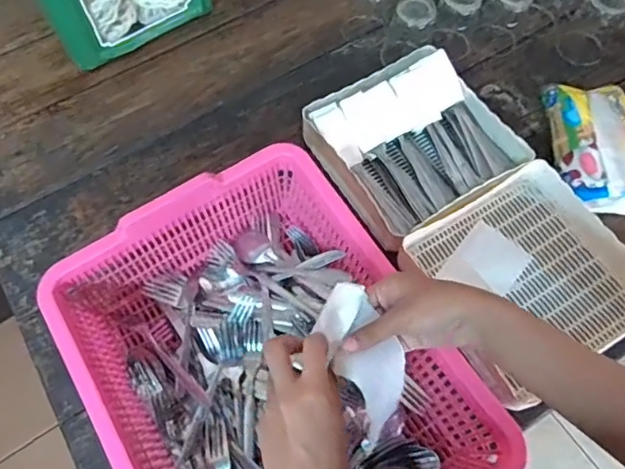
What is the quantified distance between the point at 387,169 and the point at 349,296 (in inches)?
11.35

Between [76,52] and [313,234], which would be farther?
[76,52]

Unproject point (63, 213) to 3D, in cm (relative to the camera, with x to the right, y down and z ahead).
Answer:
(-32.1, -2.8, 69.4)

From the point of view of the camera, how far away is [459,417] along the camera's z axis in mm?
551

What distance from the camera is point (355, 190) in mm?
670

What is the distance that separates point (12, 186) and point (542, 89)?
2.376 ft

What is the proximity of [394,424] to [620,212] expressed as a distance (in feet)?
1.24

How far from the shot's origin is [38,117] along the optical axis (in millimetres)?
752

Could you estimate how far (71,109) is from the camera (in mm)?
753

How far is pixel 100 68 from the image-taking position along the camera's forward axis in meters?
0.79

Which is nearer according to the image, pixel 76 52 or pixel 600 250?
pixel 600 250

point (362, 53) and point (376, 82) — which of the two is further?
point (362, 53)

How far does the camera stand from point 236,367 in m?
0.58

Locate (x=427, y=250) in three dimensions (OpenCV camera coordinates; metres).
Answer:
(0.138, 0.018, 0.676)

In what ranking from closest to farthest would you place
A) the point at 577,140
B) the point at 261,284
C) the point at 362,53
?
the point at 261,284 < the point at 577,140 < the point at 362,53

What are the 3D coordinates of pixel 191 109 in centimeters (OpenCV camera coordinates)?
(-16.7, -17.2, 74.6)

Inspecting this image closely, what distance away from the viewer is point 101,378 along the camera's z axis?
1.685ft

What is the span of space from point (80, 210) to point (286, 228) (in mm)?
271

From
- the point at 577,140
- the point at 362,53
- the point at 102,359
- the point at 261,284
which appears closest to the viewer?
the point at 102,359

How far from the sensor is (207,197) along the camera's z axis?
595mm

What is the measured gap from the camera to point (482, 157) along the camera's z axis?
0.71 meters

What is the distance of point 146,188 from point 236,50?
26.2 cm

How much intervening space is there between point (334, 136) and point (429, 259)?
0.19 m
